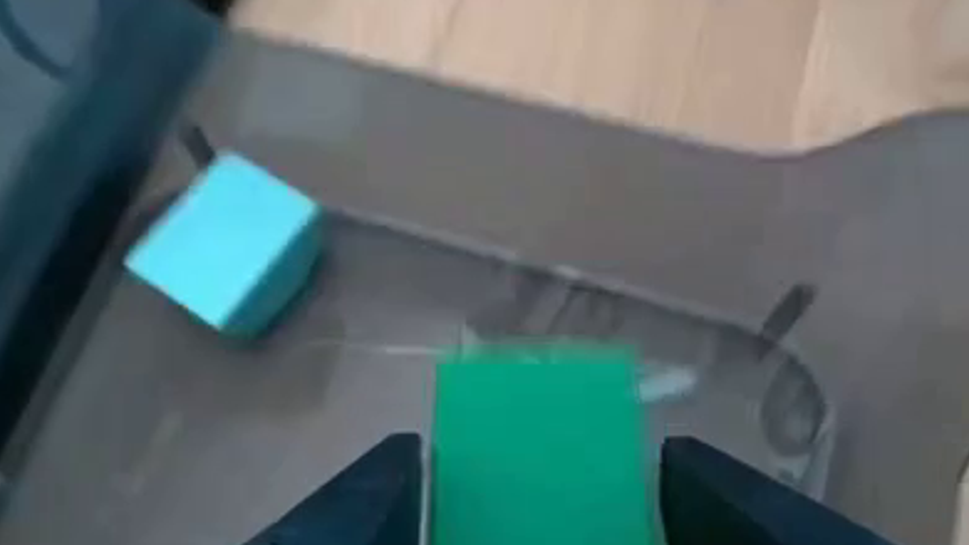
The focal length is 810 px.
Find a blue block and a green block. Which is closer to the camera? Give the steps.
Blue block: pixel (226, 256), depth ≈ 18.2 cm
Green block: pixel (541, 509), depth ≈ 9.9 cm
Comparison: 9.9 < 18.2
Closer to the camera: green block
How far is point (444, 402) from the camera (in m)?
0.107
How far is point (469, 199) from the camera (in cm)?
18.5
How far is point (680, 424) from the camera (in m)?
0.184
